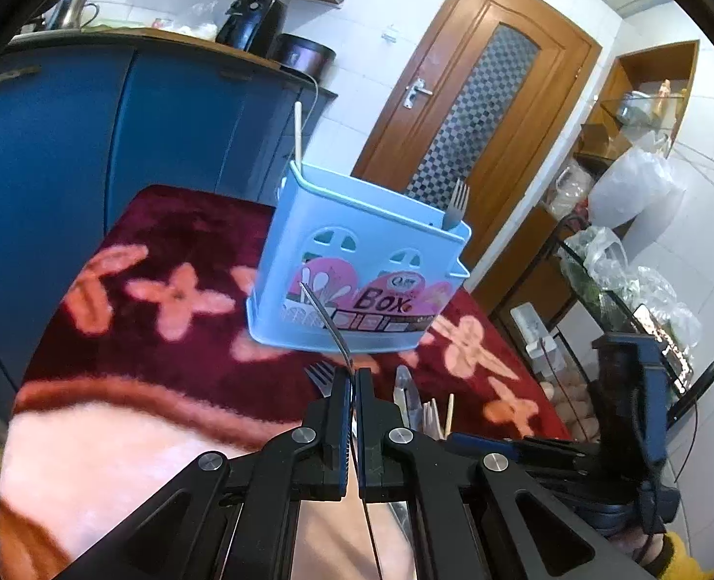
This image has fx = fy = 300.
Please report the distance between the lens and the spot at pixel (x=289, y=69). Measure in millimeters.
1074 millimeters.
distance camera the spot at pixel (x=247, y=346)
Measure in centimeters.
23.5 centimeters.
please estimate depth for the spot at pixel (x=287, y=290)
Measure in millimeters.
220 millimeters.
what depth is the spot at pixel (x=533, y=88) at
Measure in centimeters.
110.8 centimeters.
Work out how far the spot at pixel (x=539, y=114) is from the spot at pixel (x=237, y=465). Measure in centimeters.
177.5 centimeters.
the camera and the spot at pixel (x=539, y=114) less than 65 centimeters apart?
Nope.
